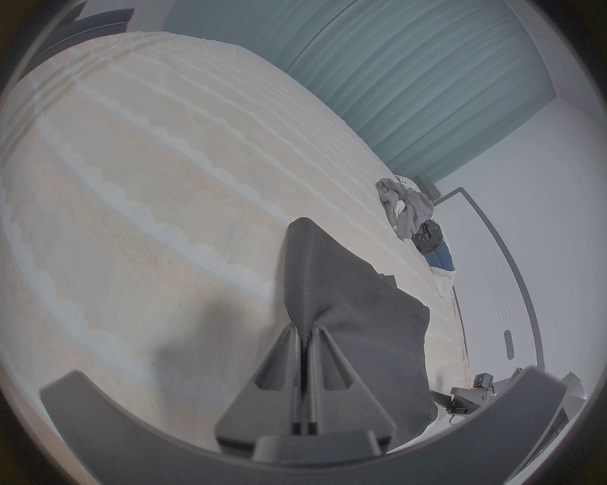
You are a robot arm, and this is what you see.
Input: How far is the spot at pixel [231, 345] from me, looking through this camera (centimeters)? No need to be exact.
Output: From the lens, the spot at pixel [231, 345] is about 9 cm away.
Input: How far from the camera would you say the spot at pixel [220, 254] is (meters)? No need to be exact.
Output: Looking through the camera, the spot at pixel [220, 254] is about 0.11 m away.
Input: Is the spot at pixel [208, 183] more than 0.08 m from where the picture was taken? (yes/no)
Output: Yes.
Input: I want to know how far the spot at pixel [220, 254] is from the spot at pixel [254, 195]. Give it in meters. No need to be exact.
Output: Between the spot at pixel [220, 254] and the spot at pixel [254, 195], the distance is 0.07 m.
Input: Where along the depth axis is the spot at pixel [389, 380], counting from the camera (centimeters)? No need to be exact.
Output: The depth of the spot at pixel [389, 380] is 14 cm.
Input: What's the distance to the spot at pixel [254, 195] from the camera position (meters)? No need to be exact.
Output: The spot at pixel [254, 195] appears at a camera distance of 0.15 m.
